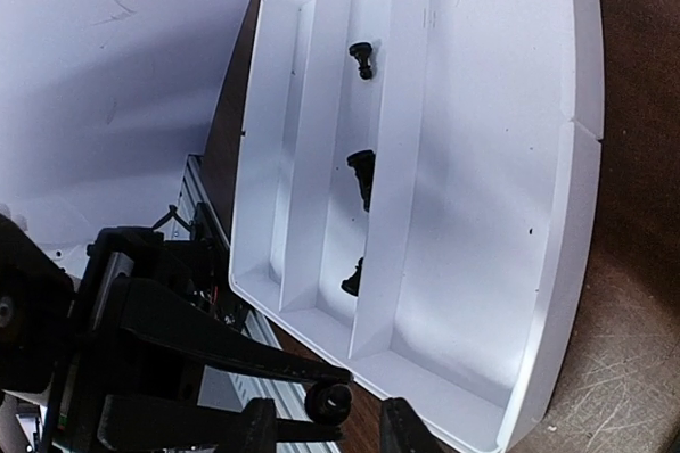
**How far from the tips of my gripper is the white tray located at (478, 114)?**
15.6 centimeters

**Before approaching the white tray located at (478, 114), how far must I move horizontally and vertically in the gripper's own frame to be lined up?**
right: 7.7 centimeters and up: 6.0 centimeters

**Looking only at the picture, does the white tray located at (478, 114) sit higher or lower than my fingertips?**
higher

